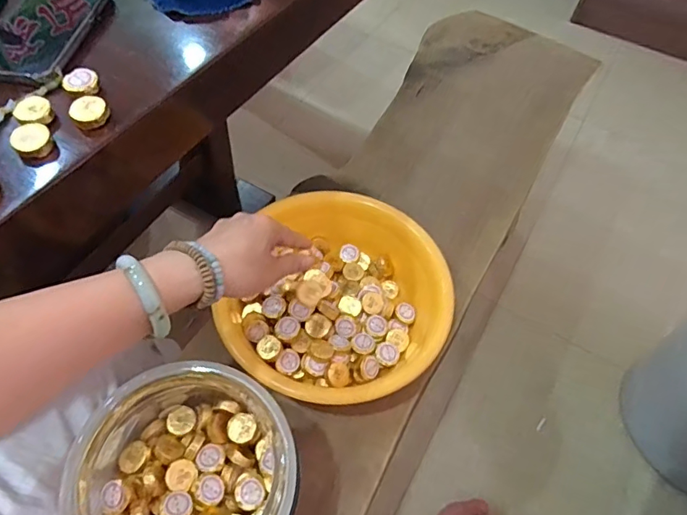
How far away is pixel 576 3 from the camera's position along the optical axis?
1913 mm

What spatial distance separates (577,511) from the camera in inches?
38.82

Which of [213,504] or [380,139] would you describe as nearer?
[213,504]

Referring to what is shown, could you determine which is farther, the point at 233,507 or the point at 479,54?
the point at 479,54

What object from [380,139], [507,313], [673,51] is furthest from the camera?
[673,51]

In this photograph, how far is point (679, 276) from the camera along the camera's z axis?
124.1 centimetres

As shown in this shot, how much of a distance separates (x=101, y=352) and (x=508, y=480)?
914 mm

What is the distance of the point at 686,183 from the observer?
4.457 feet

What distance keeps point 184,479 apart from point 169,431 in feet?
0.177

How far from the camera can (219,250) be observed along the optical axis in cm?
37.7

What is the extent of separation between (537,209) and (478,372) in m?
0.502

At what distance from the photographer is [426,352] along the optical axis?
566mm

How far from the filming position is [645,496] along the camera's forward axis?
0.981m

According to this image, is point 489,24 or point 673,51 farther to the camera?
point 673,51

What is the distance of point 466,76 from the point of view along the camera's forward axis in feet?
3.241

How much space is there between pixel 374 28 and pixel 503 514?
1.639 m

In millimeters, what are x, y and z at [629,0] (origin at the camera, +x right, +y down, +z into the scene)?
(1023, -924, 1800)

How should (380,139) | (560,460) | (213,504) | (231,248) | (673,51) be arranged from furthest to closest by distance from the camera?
(673,51) → (560,460) → (380,139) → (213,504) → (231,248)

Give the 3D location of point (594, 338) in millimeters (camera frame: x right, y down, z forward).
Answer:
(582, 187, 1161)

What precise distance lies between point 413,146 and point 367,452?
526 mm

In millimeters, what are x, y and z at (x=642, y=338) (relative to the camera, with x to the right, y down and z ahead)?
(693, 187, 1165)

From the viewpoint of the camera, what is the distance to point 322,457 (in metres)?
0.573

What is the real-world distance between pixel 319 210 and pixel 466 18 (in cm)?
70.8
